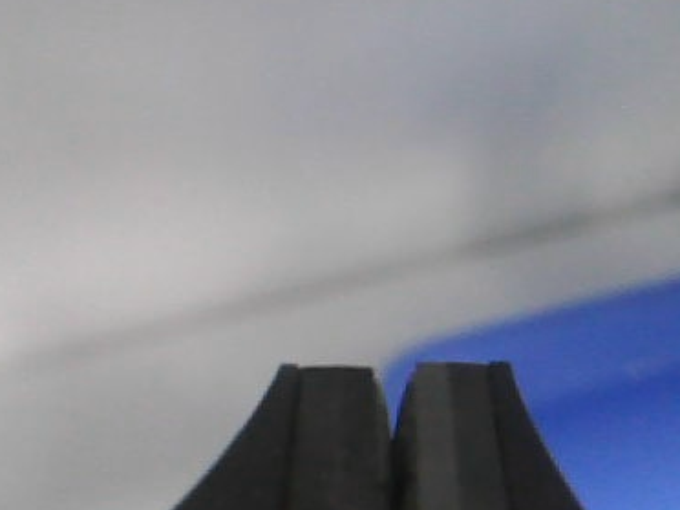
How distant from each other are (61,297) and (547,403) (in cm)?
26.3

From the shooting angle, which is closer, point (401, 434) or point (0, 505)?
point (401, 434)

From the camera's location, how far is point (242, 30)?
1.516 feet

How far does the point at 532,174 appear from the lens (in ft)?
1.757

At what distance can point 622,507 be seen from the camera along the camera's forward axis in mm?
336

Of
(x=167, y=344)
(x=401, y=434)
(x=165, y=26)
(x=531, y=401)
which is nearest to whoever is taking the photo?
(x=401, y=434)

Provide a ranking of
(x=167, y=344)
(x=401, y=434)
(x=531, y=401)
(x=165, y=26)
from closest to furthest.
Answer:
(x=401, y=434), (x=531, y=401), (x=165, y=26), (x=167, y=344)

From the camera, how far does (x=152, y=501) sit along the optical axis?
1.285ft

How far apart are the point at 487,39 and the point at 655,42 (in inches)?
4.22

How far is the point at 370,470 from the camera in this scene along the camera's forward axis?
9.4 cm

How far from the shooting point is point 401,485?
9.3 cm

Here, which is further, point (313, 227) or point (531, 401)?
point (313, 227)

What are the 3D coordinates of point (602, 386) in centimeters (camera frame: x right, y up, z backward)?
(11.7, -5.8, -40.1)

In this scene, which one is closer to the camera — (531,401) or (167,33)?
(531,401)

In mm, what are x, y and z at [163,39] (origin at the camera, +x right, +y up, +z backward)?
(-88, 109, -455)

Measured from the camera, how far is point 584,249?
0.532m

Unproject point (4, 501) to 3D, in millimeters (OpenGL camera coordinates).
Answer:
(-142, -104, -406)

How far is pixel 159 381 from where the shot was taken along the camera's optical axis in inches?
18.66

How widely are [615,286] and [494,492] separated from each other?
419 mm

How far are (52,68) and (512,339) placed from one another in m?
0.257

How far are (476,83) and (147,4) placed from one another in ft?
0.601

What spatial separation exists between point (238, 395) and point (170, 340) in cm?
7.4

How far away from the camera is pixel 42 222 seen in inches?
18.87
